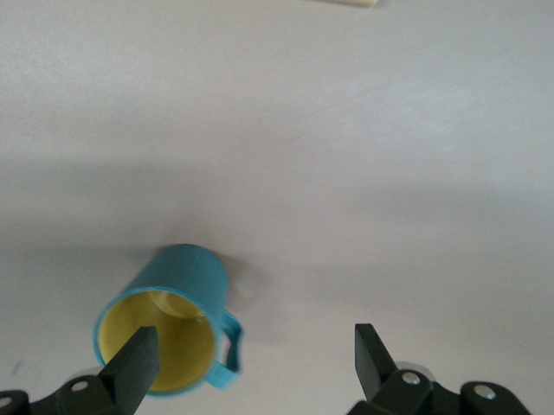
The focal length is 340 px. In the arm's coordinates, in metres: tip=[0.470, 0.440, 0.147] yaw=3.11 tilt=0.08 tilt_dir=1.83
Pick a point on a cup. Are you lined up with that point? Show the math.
Cup: pixel (177, 285)
Going straight down, the gripper lands at: (261, 244)
Offset right in the image ≈ -0.055 m
Offset up in the image ≈ -0.002 m
Image right, in the arm's axes = (cos(yaw), sin(yaw)) = (cos(3.11), sin(3.11)) = (-1.000, 0.032)
Image up, in the arm's axes = (-sin(yaw), cos(yaw)) = (-0.032, -1.000)
Move = offset right · image right + offset up · image up = -0.055 · (-1.000, 0.032) + (-0.002) · (-0.032, -1.000) = (0.055, 0.000) m
Target = tip + move = (0.470, 0.440) + (0.055, 0.000) = (0.525, 0.440) m
Length of the move = √(0.055² + 0.000²) = 0.055 m
Lined up (within 0.02 m)? 0.055 ≥ 0.02, so no
